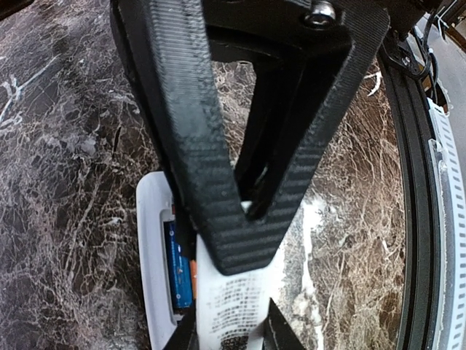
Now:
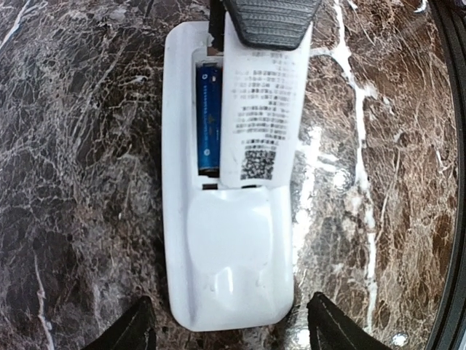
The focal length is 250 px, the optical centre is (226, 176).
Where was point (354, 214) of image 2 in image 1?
[302, 315]
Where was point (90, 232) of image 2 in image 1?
[93, 345]
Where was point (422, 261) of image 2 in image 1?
[369, 335]
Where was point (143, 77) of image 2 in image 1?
[118, 219]
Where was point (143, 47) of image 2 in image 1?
[114, 187]
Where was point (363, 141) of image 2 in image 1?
[309, 255]
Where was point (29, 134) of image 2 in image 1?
[26, 262]
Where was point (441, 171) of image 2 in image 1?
[387, 257]
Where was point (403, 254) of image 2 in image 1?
[350, 334]
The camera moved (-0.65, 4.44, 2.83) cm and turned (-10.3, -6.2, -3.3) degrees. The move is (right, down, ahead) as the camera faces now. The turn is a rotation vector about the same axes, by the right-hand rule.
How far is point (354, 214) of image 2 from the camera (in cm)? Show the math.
In image 1: (302, 315)
Lens distortion: too large to triangulate
Depth ≈ 11.2 cm
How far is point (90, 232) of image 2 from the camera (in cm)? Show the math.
In image 1: (93, 345)
Lens distortion: too large to triangulate
Depth ≈ 9.8 cm
